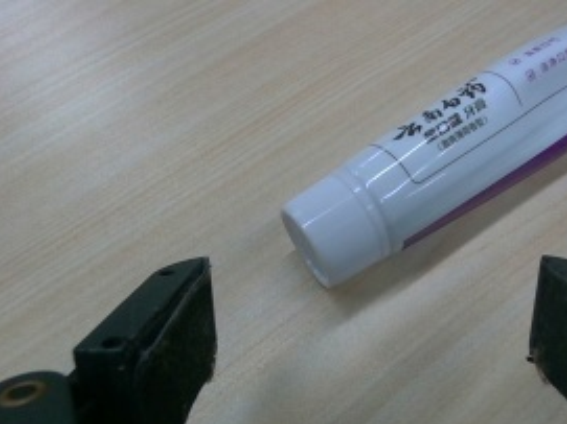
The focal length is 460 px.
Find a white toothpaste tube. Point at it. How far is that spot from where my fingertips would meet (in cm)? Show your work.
Where the fingertips would meet: at (377, 280), depth ≈ 11.4 cm
White toothpaste tube: at (511, 115), depth ≈ 13.1 cm
Ahead = object depth − fingertip depth = 13.1 − 11.4 = 1.7 cm
Right of the fingertips ≈ 4.0 cm
Down from the fingertips ≈ -4.7 cm
Total distance = √(ahead² + right² + down²) = √(1.7² + 4.0² + (-4.7)²) = 6.4 cm
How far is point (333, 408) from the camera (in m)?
0.120
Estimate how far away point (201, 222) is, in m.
0.149
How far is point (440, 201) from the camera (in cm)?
12.5
